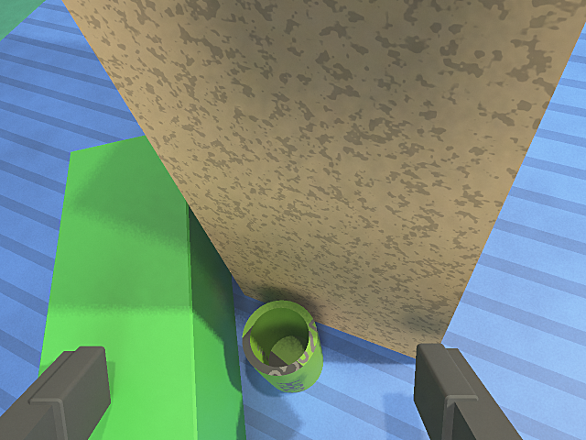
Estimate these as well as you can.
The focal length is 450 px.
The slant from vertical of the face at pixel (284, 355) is 90°.
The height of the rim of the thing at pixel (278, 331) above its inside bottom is 3.5 cm.
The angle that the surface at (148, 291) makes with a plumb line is 90°.
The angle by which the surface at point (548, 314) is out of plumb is 90°.
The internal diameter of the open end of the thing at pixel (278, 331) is 2.4 cm.
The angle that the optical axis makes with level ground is 57°.
